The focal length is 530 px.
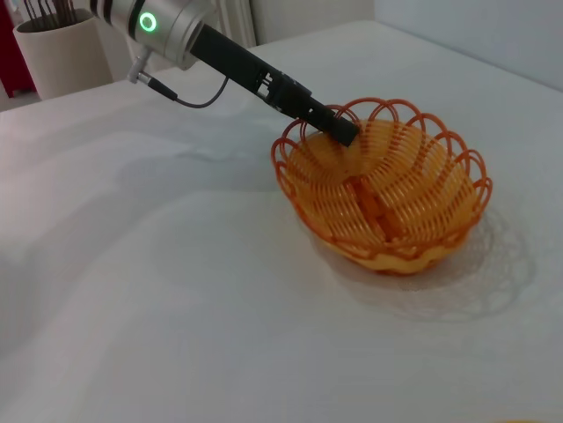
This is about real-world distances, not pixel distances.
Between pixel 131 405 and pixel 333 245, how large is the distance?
14.9 cm

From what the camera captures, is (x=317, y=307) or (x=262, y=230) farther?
(x=262, y=230)

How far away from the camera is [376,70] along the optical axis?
2.101ft

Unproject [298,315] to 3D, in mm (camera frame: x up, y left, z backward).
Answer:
(-62, -7, -321)

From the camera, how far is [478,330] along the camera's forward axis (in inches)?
11.65

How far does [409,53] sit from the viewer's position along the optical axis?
67.5 centimetres

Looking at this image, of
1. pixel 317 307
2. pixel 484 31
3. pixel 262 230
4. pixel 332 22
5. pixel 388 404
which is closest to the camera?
pixel 388 404

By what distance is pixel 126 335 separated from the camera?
327mm

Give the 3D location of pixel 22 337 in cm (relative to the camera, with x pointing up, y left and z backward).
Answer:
(-7.8, 16.5, -33.6)

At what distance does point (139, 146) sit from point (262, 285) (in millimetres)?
267

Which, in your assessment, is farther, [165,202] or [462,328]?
[165,202]

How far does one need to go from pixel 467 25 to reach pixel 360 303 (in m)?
0.437

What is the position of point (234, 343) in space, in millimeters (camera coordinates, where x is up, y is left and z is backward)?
(-76, 31, -310)

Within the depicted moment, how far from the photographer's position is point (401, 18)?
74.0cm

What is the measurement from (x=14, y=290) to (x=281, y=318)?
195 millimetres

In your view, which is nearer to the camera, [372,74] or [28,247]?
[28,247]

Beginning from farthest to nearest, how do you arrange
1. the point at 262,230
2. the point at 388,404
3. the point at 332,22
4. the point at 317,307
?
the point at 332,22
the point at 262,230
the point at 317,307
the point at 388,404

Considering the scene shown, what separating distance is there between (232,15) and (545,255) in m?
1.492

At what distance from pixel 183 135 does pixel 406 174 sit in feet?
0.843

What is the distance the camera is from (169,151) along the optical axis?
1.739ft

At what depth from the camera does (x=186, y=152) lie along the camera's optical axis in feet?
1.711

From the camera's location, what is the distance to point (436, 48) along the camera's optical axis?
26.62 inches

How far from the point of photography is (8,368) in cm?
31.5
